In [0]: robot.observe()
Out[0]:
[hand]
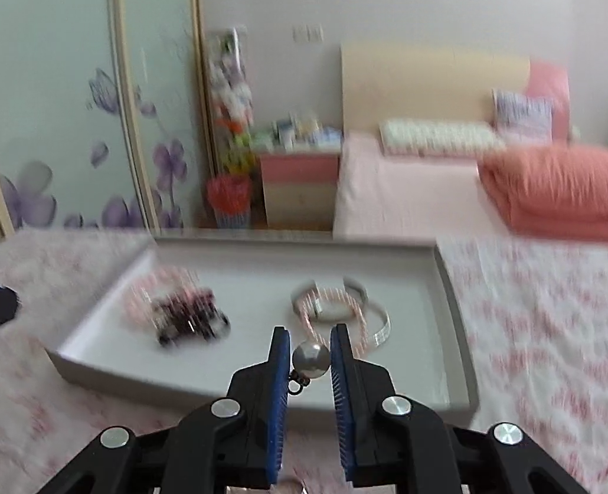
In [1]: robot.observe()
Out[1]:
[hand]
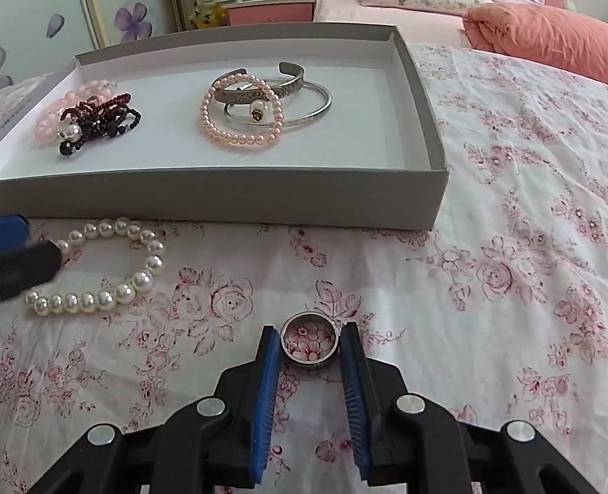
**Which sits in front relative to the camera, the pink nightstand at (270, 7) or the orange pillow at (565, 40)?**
The orange pillow.

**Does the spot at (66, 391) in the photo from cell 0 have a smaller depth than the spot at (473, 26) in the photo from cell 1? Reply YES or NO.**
YES.

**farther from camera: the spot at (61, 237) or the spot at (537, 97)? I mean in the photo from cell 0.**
The spot at (537, 97).

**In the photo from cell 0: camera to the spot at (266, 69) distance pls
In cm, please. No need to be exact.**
206 cm.

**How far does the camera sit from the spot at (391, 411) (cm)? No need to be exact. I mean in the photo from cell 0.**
7 cm.

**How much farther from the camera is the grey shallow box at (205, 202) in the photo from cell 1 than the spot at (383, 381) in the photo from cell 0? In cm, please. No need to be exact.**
7 cm.

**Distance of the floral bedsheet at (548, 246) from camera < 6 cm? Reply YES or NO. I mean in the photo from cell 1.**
NO.

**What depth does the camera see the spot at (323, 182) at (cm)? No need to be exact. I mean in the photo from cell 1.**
14 cm.

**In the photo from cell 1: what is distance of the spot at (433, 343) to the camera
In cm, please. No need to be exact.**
13 cm.

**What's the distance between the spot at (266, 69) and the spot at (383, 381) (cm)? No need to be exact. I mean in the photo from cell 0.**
229 cm.

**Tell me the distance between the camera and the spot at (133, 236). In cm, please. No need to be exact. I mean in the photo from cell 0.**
49 cm.

